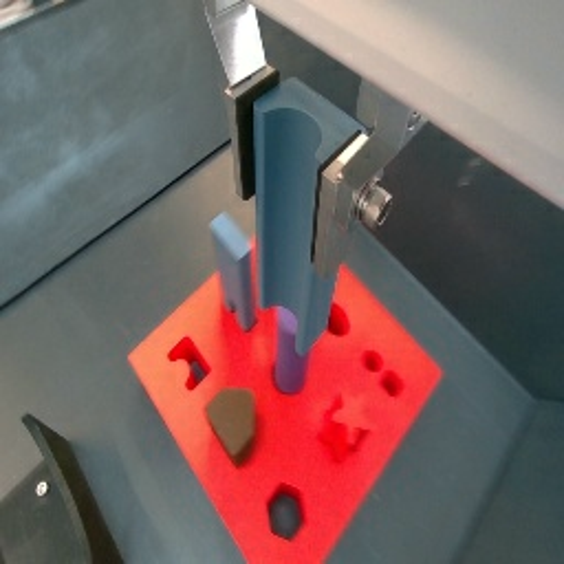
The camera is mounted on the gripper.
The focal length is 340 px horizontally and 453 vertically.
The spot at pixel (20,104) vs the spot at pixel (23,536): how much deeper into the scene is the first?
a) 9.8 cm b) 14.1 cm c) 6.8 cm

a)

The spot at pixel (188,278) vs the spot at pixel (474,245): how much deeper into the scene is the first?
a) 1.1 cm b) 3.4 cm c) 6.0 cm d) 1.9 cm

c)

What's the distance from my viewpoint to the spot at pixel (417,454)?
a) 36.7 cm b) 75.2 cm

a)

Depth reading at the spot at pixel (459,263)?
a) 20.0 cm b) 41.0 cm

b)

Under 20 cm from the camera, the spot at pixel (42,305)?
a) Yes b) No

b)

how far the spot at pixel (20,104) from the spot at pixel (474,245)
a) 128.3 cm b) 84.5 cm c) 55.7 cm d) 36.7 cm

c)

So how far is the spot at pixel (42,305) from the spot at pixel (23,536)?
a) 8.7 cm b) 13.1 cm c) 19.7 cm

c)

